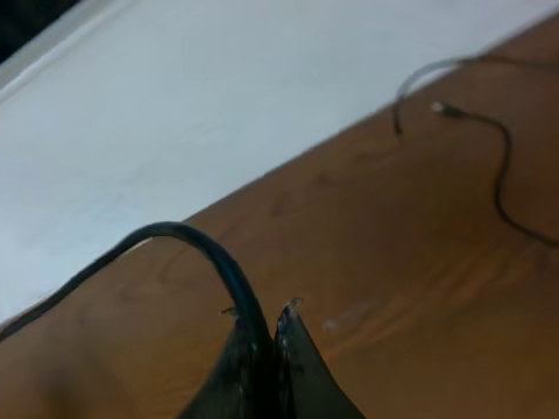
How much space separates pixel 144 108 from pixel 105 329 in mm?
410

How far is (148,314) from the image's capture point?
0.651 metres

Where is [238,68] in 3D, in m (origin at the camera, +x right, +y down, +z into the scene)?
(-0.061, -0.206, 0.545)

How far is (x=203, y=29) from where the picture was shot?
49.5 cm

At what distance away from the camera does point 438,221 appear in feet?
1.681

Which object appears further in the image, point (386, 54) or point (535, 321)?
point (386, 54)

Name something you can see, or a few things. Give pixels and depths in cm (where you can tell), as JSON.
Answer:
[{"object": "thin cable", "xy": [503, 175]}, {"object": "black cable", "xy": [202, 242]}, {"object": "table", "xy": [393, 268], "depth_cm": 50.6}]

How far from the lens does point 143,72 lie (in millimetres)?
513

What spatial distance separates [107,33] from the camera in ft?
1.531

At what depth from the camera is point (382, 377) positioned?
0.441 meters

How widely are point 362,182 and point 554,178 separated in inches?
9.52

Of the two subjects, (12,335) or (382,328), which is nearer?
(382,328)

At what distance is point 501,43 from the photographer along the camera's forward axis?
625mm

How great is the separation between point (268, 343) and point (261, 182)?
0.631 metres

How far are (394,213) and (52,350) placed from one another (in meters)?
0.681

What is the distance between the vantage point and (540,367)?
385mm

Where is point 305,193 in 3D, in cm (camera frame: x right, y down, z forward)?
(4.3, -2.6, 64.0)

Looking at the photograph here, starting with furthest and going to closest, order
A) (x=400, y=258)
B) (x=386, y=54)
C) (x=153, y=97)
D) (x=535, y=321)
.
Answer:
(x=386, y=54) → (x=153, y=97) → (x=400, y=258) → (x=535, y=321)
